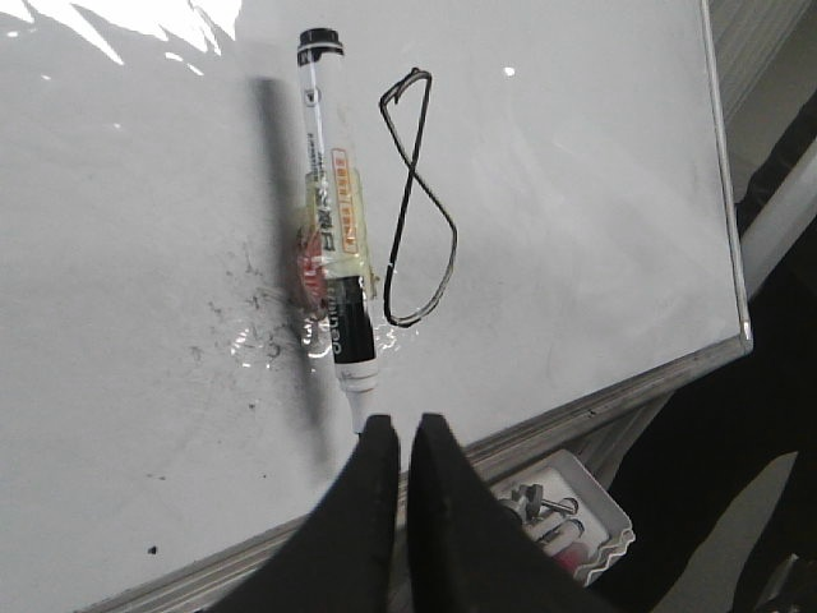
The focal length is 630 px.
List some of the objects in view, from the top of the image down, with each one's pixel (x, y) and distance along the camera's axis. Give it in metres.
1. white marker pen: [344, 259], 0.204 m
2. white marker pen: [549, 520], 0.517 m
3. white marker pen: [568, 531], 0.518 m
4. white plastic basket: [607, 534], 0.556 m

